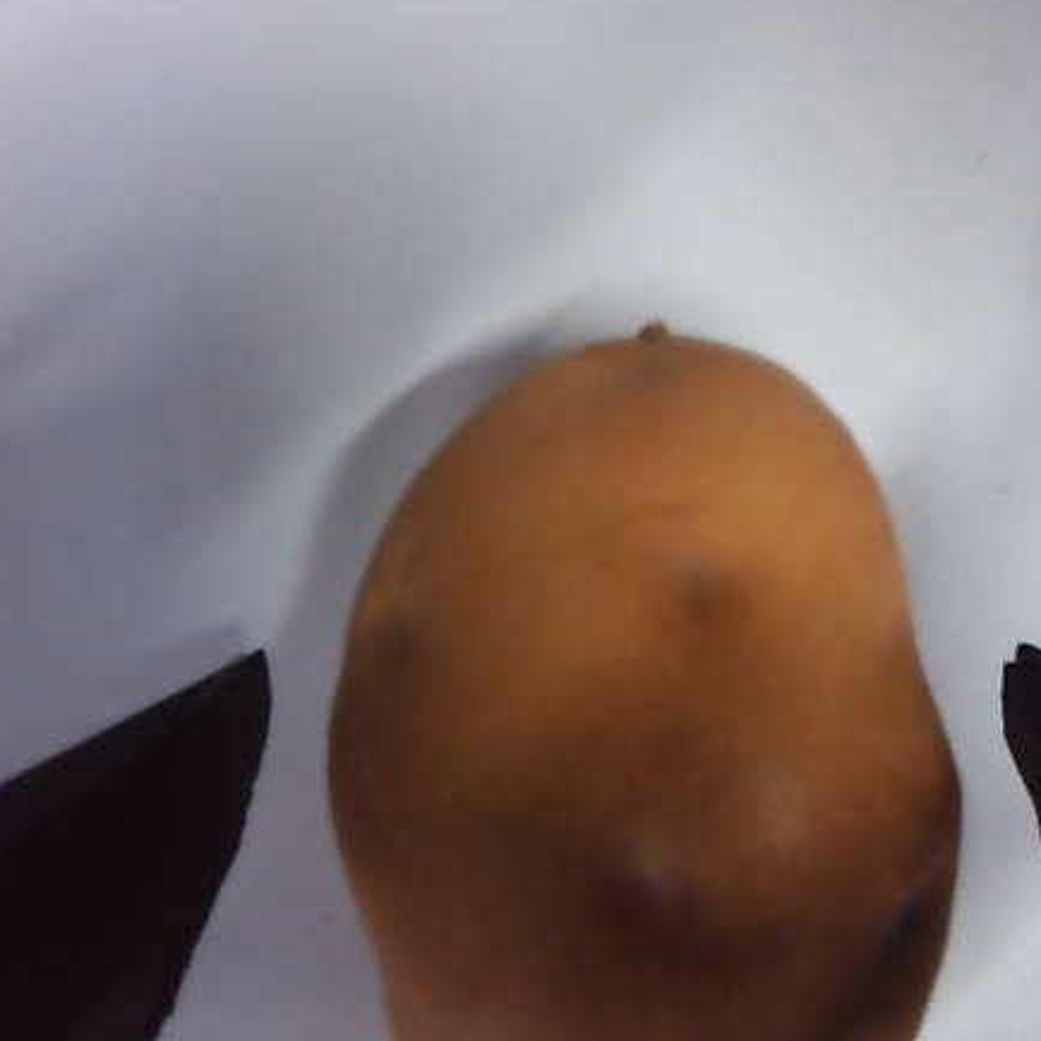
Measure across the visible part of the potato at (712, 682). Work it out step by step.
True size ≈ 6.5 cm
Endpoints: (337, 682), (927, 682)
Apparent size = 927 - 337 = 590 px
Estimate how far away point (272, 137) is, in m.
0.17
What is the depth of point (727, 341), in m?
0.16
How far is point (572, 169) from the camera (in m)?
0.17
